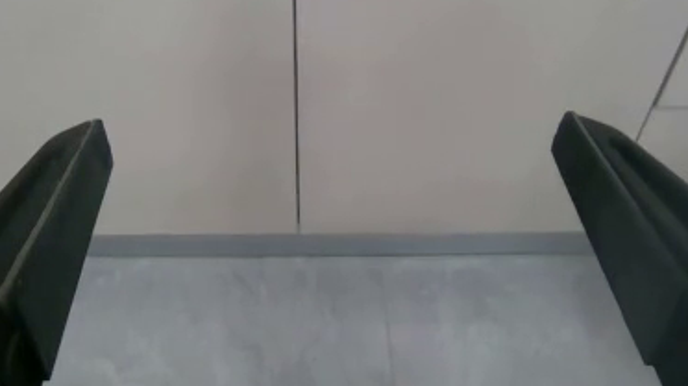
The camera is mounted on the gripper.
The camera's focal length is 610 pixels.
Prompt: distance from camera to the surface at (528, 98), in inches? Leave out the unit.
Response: 27.8

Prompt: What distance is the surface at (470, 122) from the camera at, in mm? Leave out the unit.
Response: 726

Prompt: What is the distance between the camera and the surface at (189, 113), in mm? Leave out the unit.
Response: 678

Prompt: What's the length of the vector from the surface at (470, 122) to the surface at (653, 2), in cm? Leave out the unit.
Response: 22.0

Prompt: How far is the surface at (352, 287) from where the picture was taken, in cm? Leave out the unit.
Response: 94.2

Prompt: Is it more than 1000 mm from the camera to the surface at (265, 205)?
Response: no

